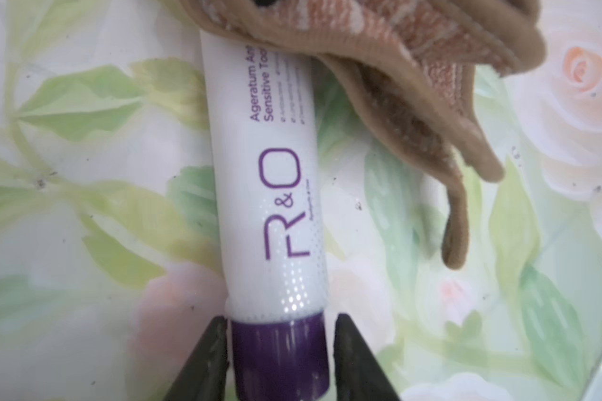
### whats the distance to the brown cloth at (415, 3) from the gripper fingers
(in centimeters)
9.3cm

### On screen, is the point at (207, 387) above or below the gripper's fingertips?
below

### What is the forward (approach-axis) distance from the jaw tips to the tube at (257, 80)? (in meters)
0.034m

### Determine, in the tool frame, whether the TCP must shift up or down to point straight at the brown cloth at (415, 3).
up

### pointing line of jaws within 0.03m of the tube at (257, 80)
no

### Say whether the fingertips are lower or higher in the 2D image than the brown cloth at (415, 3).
lower

